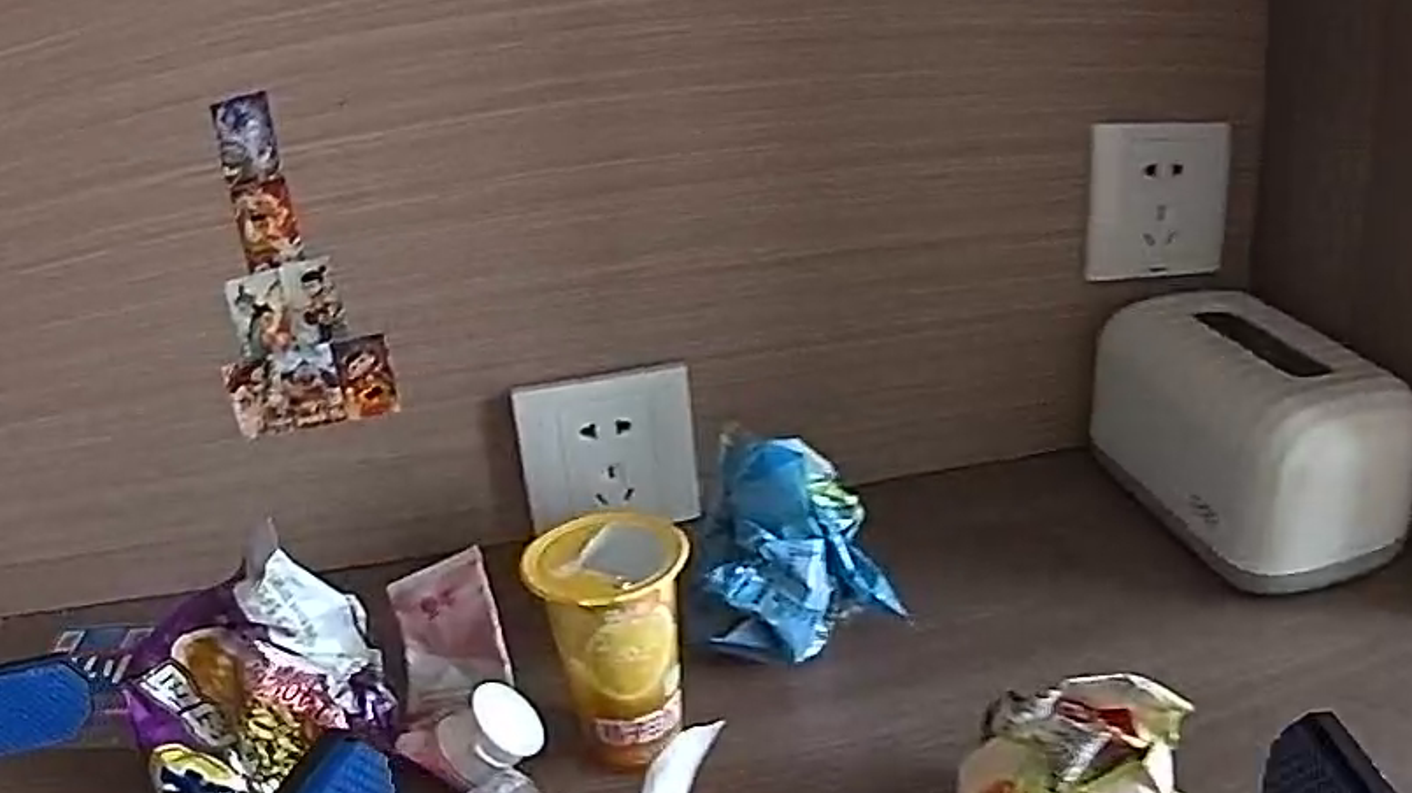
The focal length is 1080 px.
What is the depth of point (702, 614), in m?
0.427
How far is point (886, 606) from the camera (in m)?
0.425
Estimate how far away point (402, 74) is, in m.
0.423
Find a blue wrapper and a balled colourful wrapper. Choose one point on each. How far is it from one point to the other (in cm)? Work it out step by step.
Blue wrapper: pixel (788, 567), depth ≈ 40.9 cm
Balled colourful wrapper: pixel (1070, 790), depth ≈ 31.1 cm
Difference across the image ≈ 10.6 cm
Depth difference = 40.9 - 31.1 = 9.8 cm
Straight-line distance = √(difference across the image² + depth difference²) = √(10.6² + 9.8²) = 14.4 cm
